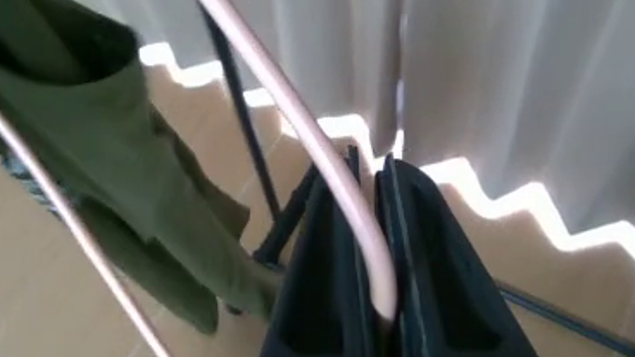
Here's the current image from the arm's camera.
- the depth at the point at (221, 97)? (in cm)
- 128.5 centimetres
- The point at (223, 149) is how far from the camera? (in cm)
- 122.9 centimetres
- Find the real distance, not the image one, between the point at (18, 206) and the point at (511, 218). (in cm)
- 108.1 centimetres
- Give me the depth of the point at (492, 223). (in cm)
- 113.7 centimetres
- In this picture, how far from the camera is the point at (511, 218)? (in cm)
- 113.7 centimetres
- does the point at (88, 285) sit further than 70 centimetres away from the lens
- yes
